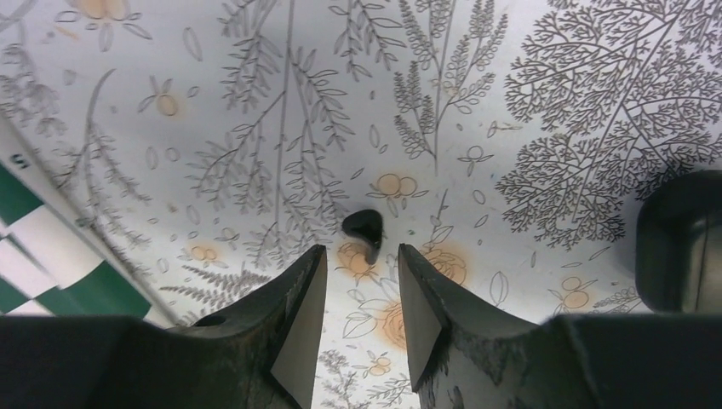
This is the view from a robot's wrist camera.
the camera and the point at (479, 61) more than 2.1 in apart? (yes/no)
yes
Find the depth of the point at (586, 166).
roughly 5.5 in
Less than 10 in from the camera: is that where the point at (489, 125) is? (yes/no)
yes
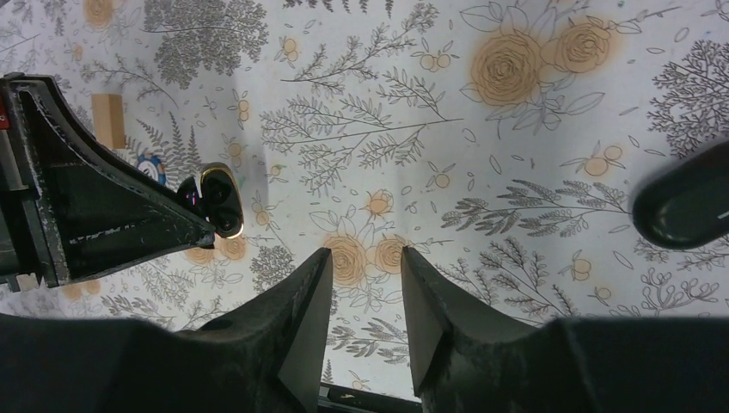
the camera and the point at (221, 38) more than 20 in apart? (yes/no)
no
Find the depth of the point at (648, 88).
roughly 7.8 in
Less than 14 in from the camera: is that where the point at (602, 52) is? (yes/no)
yes
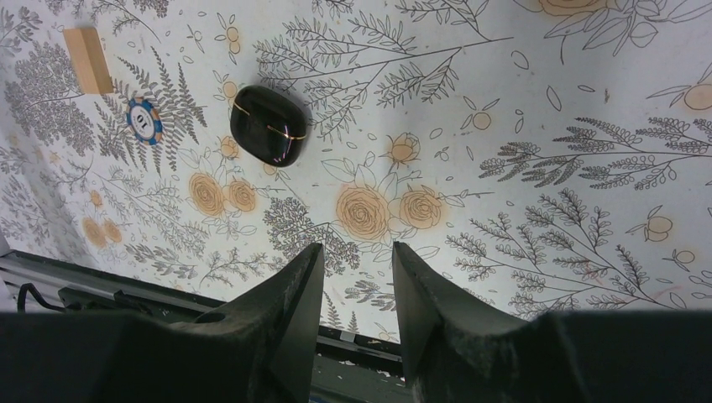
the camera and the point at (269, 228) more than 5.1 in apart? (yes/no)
yes
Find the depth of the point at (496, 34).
roughly 6.9 in
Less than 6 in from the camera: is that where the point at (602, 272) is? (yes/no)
no
